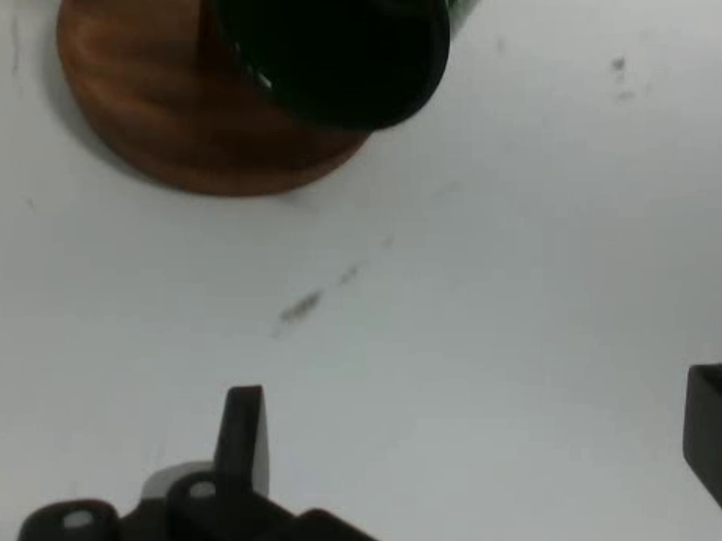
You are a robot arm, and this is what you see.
What is the Euclidean distance between the point at x=68, y=71 and the point at x=224, y=187? (in millimetres) Answer in JSON.
Answer:
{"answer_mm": 78}
Guess how far the point at x=293, y=151 is from the lens. (in millimetres) Answer in JSON.
Answer:
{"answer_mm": 389}
I need the actual distance from the point at x=357, y=349 to the point at x=401, y=19, not the on-screen one. (in millimetres) Answer in JSON.
Answer:
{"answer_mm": 129}
What's the distance to the point at x=357, y=349 from the camera position? (in millimetres) Answer in JSON.
Answer:
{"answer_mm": 366}
